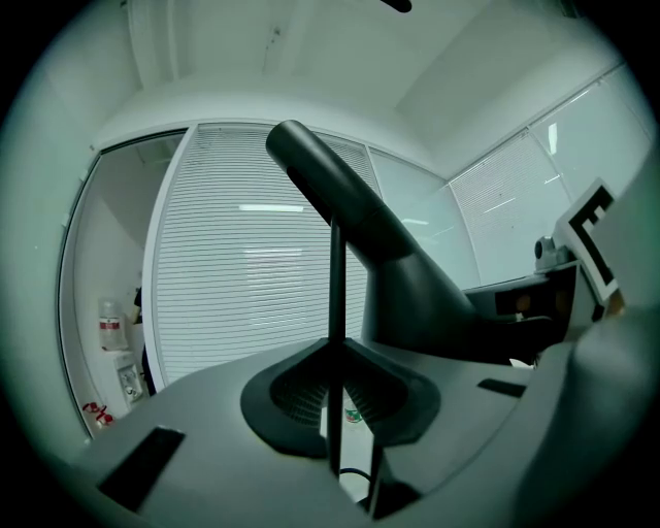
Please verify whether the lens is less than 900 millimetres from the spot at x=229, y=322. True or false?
true
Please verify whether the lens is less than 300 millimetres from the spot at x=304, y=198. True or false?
false
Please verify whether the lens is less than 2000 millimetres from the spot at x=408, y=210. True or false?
true
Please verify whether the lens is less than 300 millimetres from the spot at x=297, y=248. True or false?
false
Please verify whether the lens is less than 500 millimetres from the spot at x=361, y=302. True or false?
false
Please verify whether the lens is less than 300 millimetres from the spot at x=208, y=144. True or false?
false
